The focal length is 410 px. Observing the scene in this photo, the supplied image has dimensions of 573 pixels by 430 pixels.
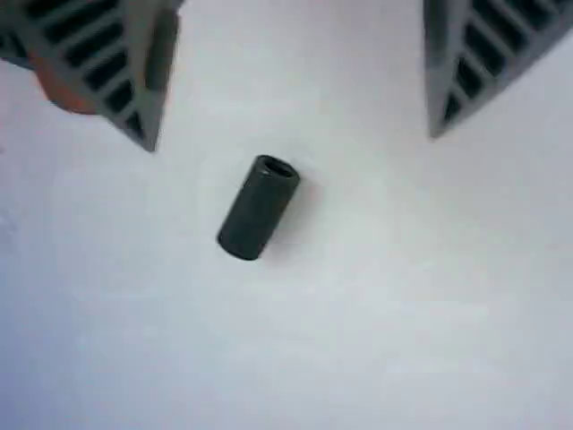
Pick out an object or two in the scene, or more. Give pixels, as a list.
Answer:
- black sleeve (258, 209)

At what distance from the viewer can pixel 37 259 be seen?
0.777ft
